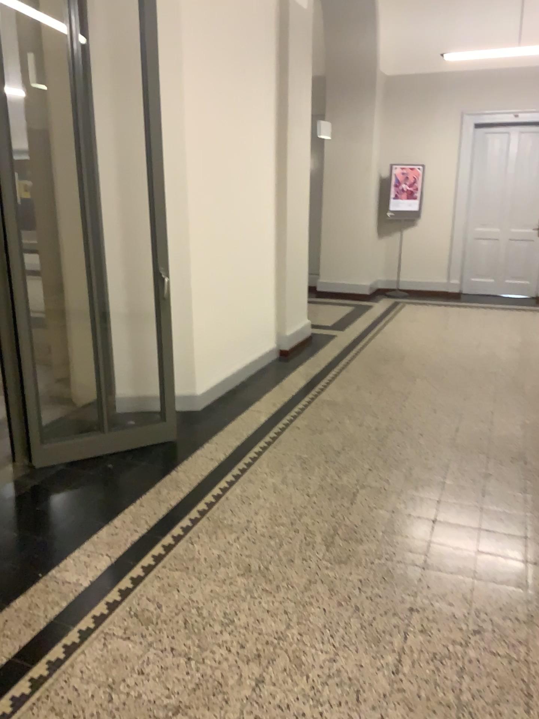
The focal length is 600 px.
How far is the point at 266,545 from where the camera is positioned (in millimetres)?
2613

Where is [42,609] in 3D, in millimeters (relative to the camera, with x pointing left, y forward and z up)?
(828, 2195, -943)

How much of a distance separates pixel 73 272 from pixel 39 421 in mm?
969

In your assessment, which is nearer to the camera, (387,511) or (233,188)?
(387,511)

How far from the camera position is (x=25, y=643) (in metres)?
2.03

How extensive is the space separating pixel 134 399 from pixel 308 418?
3.92 ft

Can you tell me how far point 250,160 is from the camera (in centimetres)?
471

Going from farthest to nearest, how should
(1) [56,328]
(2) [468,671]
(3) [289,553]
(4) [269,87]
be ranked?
(4) [269,87] → (1) [56,328] → (3) [289,553] → (2) [468,671]

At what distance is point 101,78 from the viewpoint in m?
3.63

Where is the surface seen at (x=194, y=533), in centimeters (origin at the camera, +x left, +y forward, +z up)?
(34, 269, -82)

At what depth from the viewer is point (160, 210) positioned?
333 cm

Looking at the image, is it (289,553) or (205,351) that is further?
(205,351)

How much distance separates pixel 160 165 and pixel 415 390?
252 cm

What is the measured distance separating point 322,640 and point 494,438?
6.80 feet

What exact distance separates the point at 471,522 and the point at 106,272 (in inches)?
104

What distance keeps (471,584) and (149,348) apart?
253 cm

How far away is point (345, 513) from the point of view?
113 inches

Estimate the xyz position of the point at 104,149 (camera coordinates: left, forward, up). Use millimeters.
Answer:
(1025, 3738, 1263)

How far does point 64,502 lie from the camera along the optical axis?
2.95 m

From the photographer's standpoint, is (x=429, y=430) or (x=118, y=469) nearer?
(x=118, y=469)

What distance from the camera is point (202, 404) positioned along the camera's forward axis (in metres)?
4.31

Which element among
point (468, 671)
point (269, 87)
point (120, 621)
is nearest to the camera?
point (468, 671)

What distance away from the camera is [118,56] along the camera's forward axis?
3568mm
